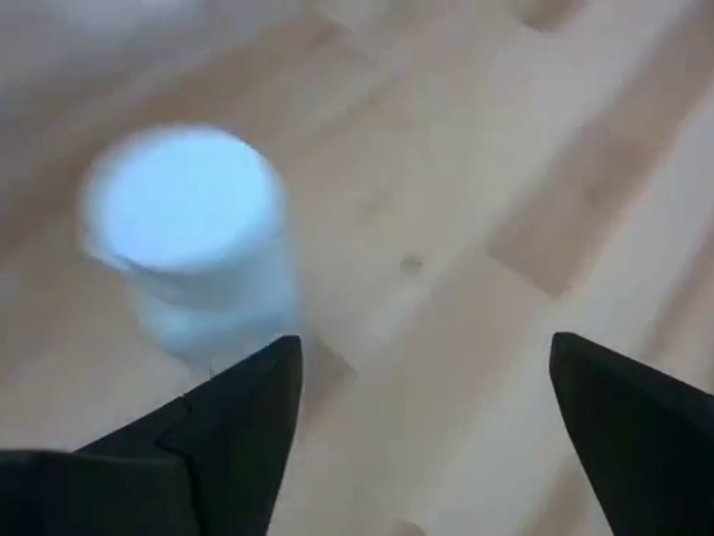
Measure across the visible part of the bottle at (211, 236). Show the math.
Real span ~ 3.8 cm
Edge pixels: (129, 279), (281, 201)
Span in the image = sqrt((281 - 129)**2 + (279 - 201)**2) = 171 px
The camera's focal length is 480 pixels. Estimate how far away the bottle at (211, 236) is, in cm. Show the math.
Distance from the camera = focal length * real span / span in the image = 480 * 3.8 / 171 = 10.7 cm
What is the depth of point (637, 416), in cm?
7.5
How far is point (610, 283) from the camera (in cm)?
20.2
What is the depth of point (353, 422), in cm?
16.5
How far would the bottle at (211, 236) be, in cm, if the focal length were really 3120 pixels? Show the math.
Distance from the camera = focal length * real span / span in the image = 3120 * 3.8 / 171 = 69.3 cm
